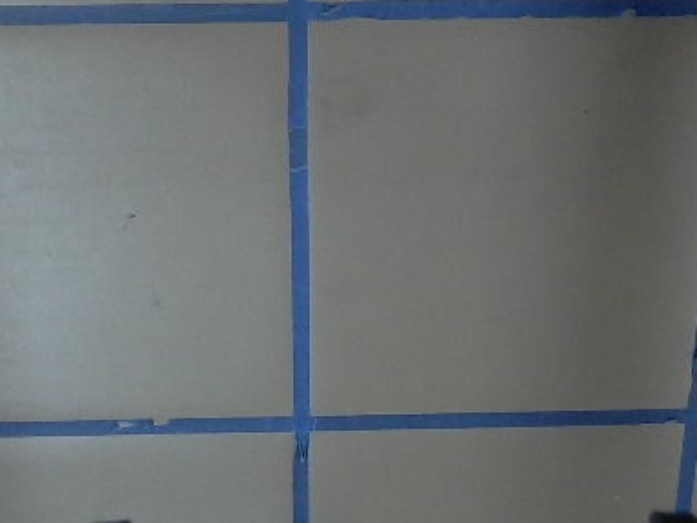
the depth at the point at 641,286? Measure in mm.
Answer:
About 496 mm.
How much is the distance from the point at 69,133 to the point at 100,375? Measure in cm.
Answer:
approx 14.3 cm
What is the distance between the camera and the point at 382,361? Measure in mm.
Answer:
The depth is 501 mm.
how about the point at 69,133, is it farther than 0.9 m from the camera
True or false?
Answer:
false
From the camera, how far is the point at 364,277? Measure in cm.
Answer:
I'd say 48.6 cm.
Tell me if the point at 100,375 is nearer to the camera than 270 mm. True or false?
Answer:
false
